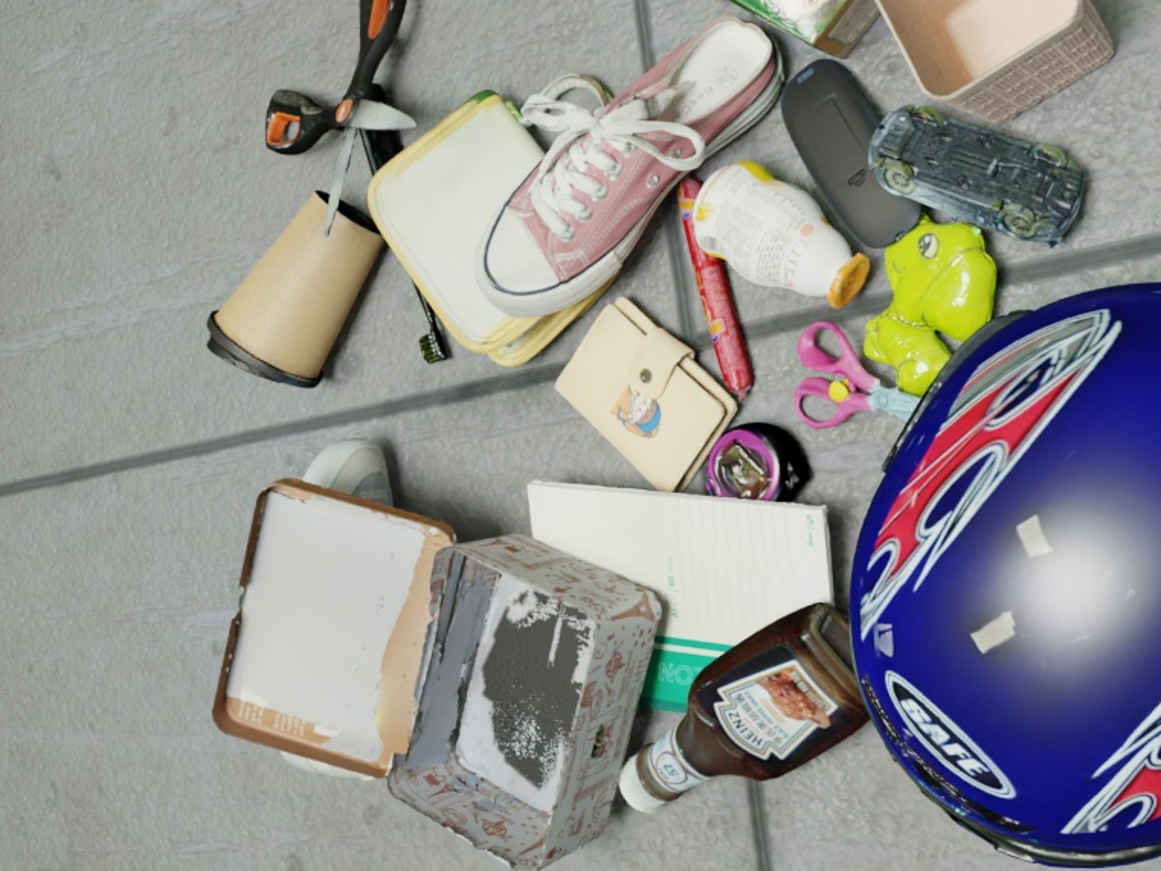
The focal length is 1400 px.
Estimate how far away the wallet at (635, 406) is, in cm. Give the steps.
Edge pixels: (586, 331), (708, 452)
Physical span parallel to the image plane ≈ 11.1 cm
Span in pixels = sqrt((708 - 586)^2 + (452 - 331)^2) = 172 px
Distance from the camera = focal length * physical span / span in pixels = 1400 * 11.1 / 172 = 90.3 cm
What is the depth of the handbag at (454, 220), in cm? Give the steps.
Edge pixels: (422, 133), (557, 336)
Physical span parallel to the image plane ≈ 16.4 cm
Span in pixels = sqrt((557 - 422)^2 + (336 - 133)^2) = 244 px
Distance from the camera = focal length * physical span / span in pixels = 1400 * 16.4 / 244 = 94.1 cm
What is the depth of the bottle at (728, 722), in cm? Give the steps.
Edge pixels: (620, 795), (851, 653)
Physical span parallel to the image plane ≈ 16.4 cm
Span in pixels = sqrt((851 - 620)^2 + (795 - 653)^2) = 271 px
Distance from the camera = focal length * physical span / span in pixels = 1400 * 16.4 / 271 = 84.7 cm
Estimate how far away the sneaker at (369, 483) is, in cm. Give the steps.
Edge pixels: (354, 439), (328, 776)
Physical span parallel to the image plane ≈ 23.8 cm
Span in pixels = sqrt((354 - 328)^2 + (776 - 439)^2) = 338 px
Distance from the camera = focal length * physical span / span in pixels = 1400 * 23.8 / 338 = 98.6 cm
